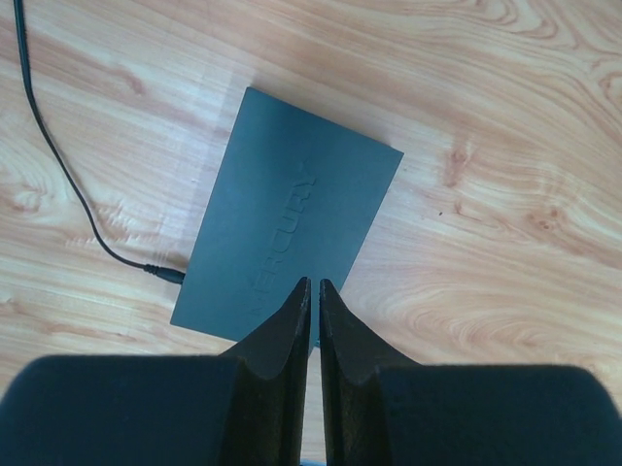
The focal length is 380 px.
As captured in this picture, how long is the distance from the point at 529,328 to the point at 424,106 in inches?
8.26

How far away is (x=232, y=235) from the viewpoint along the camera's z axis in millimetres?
232

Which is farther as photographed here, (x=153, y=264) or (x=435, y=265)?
(x=435, y=265)

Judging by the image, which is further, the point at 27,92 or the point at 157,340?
the point at 157,340

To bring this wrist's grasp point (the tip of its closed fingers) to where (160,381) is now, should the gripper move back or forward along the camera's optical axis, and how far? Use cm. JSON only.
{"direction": "back", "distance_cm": 11.8}

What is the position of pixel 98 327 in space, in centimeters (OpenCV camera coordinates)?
(-15.7, 6.6, 26.9)

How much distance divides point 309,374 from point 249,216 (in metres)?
0.151

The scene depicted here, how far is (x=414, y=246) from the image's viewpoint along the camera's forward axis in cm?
27.8

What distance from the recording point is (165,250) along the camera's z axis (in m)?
0.256

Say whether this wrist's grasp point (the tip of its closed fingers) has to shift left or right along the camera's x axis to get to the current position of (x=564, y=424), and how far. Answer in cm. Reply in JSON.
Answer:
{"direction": "right", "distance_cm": 2.0}

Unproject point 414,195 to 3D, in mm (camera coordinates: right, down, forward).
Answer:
(67, -28, 264)

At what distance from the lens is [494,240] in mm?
284

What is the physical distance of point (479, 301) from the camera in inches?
11.90

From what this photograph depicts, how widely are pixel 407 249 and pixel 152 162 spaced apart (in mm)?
184

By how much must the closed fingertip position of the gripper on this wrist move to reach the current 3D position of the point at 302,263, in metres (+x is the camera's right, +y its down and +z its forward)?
(-0.008, -0.003, 0.096)

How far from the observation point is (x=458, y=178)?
0.264 metres

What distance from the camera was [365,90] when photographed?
9.32 inches

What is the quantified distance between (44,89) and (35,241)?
0.313 feet

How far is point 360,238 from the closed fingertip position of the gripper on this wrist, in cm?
10.1

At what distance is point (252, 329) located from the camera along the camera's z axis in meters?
0.256

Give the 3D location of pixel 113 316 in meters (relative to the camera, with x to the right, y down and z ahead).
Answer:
(-0.146, 0.057, 0.268)

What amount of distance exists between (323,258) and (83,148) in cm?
16.2

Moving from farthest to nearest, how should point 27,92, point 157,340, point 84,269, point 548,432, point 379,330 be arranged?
point 379,330 → point 157,340 → point 84,269 → point 27,92 → point 548,432

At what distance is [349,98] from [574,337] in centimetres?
28.4

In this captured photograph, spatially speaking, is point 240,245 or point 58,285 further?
point 58,285

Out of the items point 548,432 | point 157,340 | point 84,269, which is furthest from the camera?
point 157,340

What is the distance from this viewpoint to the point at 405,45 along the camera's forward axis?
0.755 feet
